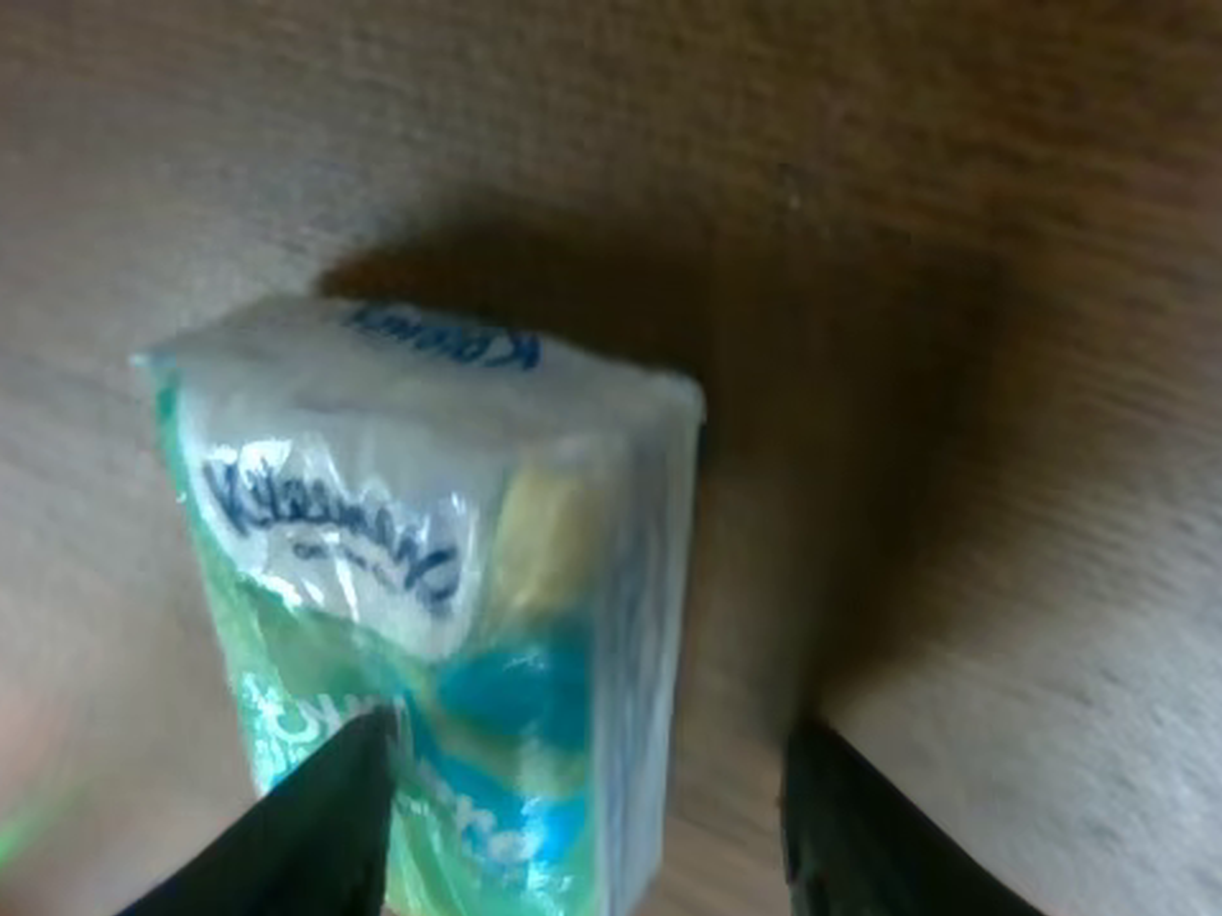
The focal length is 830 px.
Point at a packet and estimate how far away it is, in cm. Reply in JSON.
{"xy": [427, 463], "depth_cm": 6.8}
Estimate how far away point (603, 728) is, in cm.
7.9
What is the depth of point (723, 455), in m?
0.085
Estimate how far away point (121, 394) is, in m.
0.125
